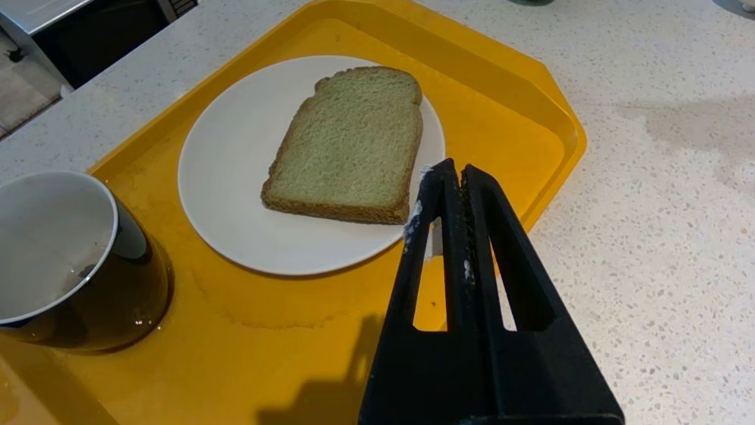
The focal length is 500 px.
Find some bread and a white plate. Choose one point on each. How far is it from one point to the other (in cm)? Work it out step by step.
Bread: pixel (348, 144), depth ≈ 36.5 cm
White plate: pixel (230, 225), depth ≈ 35.0 cm
Gap in the image plane ≈ 10.0 cm
Depth gap = 36.5 − 35.0 = 1.5 cm
Total distance = √(gap in the image plane² + depth gap²) = √(10.0² + 1.5²) = 10.1 cm
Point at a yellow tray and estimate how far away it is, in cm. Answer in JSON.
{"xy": [534, 103], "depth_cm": 40.9}
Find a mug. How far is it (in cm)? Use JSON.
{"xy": [41, 264], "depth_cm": 29.9}
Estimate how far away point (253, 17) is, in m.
0.49
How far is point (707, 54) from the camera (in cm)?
45.7
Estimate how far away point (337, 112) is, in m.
0.38
